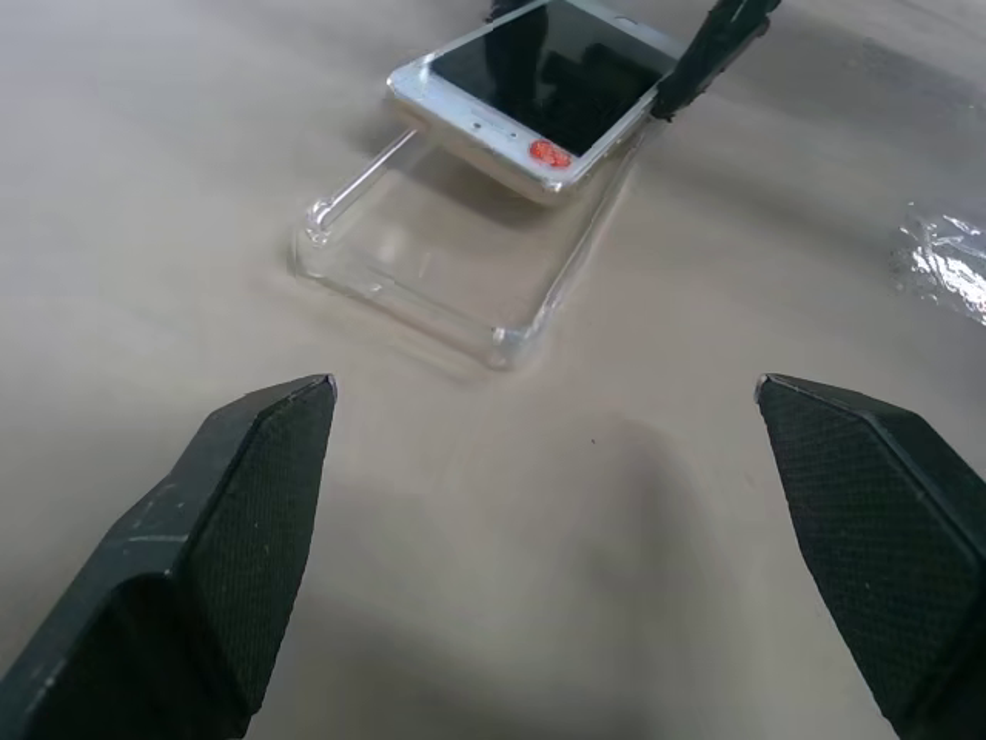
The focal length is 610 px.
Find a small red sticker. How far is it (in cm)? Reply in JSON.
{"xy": [546, 153], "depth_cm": 15.2}
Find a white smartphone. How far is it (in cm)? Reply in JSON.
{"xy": [560, 116], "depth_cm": 16.5}
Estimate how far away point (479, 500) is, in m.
0.11
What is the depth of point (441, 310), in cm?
14.0
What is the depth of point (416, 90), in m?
0.15
